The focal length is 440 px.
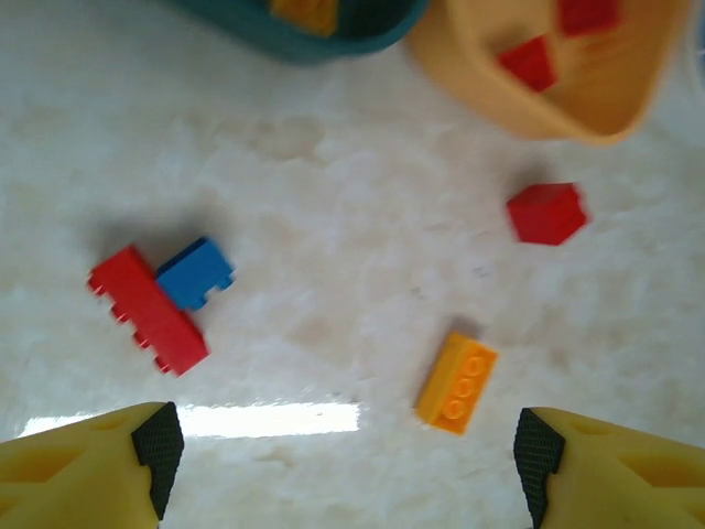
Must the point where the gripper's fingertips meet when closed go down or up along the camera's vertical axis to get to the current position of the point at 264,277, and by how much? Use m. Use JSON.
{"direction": "up", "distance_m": 0.029}

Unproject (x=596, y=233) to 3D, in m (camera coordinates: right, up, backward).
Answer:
(0.208, 0.029, -0.355)

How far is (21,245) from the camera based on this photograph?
0.662 feet

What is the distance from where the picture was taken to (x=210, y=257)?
0.21 meters

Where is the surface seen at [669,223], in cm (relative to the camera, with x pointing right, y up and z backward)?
(29.6, 4.1, -39.1)

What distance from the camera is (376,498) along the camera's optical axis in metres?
0.30

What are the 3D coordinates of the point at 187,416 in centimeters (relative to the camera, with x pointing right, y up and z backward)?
(-8.9, -8.3, -24.3)

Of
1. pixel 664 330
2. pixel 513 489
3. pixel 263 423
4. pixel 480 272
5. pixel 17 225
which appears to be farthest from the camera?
pixel 664 330

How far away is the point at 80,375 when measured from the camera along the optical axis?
8.62 inches

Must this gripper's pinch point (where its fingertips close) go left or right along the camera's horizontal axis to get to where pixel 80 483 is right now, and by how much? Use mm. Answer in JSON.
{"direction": "left", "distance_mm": 38}

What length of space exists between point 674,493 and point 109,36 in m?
0.26

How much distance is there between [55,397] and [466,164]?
0.909ft

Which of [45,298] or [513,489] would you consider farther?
[513,489]

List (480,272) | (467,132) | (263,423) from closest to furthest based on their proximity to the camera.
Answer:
(263,423) → (467,132) → (480,272)

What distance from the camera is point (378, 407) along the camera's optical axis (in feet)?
0.96

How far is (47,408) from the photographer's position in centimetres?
21.5

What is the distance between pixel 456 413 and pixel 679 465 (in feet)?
0.77

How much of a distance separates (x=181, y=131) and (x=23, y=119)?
6.8 cm

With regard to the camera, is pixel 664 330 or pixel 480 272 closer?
pixel 480 272

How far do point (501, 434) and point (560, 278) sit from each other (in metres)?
0.13

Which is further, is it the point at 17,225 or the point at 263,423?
the point at 263,423

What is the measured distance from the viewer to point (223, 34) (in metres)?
0.22

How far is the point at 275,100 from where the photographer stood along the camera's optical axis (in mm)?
239

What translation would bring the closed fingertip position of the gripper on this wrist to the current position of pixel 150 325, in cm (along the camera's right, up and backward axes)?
(-9.1, 0.8, -10.6)

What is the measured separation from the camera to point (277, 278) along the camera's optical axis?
0.25 meters

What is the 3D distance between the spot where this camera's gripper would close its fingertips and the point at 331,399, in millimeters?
191

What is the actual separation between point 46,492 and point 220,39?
225 mm
